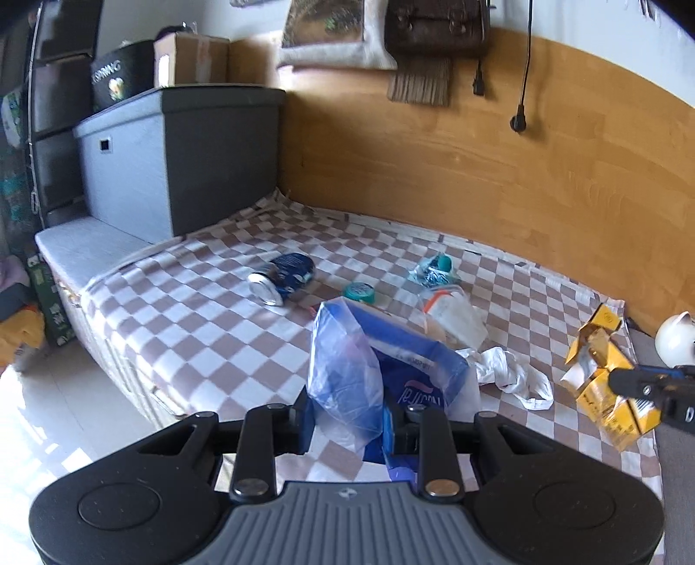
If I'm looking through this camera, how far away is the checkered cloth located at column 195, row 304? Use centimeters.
From where the picture was taken, the checkered cloth located at column 195, row 304 is about 47 centimeters away.
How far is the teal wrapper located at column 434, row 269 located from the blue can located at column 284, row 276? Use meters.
The vector from the teal wrapper located at column 434, row 269 to the blue can located at column 284, row 276 has a length of 0.24 meters.
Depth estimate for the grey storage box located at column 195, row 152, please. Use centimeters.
The grey storage box located at column 195, row 152 appears at a camera distance of 57 centimeters.
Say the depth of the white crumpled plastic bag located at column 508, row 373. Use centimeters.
The white crumpled plastic bag located at column 508, row 373 sits 35 centimeters from the camera.
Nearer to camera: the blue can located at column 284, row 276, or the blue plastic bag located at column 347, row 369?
In the depth comparison of the blue can located at column 284, row 276 and the blue plastic bag located at column 347, row 369, the closer one is the blue plastic bag.
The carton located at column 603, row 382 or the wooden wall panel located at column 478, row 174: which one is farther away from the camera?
Between the carton located at column 603, row 382 and the wooden wall panel located at column 478, row 174, the object deeper in the scene is the wooden wall panel.
